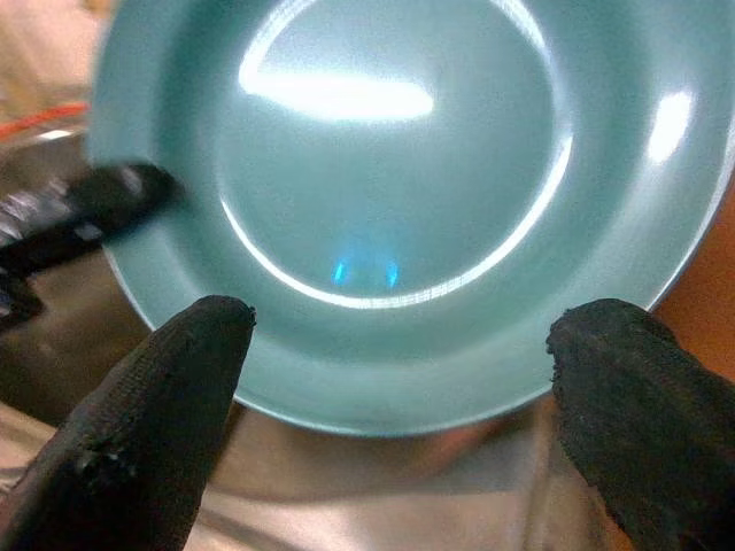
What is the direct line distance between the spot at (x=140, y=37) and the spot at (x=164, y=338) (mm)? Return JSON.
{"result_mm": 160}
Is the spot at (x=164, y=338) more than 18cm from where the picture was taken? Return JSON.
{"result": false}
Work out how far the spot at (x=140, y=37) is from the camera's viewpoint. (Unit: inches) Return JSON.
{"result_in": 7.2}
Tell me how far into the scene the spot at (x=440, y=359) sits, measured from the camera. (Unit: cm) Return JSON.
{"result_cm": 14.4}
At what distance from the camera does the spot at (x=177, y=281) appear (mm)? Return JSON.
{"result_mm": 168}
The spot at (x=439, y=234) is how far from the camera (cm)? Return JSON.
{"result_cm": 15.7}
